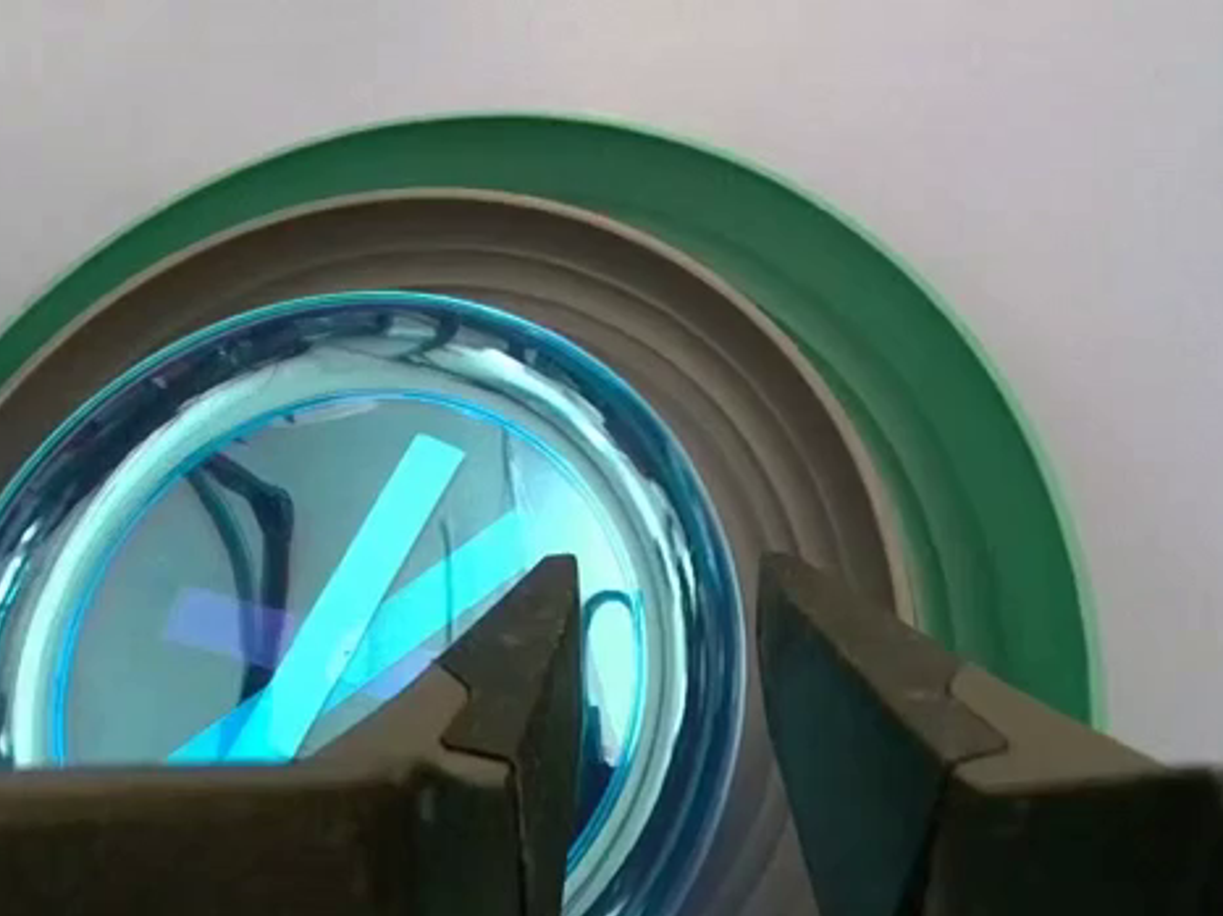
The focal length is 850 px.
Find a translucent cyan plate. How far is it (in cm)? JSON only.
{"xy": [276, 515], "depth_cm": 19.1}
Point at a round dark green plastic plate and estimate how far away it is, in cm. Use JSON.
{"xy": [982, 523], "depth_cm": 17.9}
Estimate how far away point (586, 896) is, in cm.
14.9
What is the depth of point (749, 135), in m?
0.269
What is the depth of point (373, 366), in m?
0.195
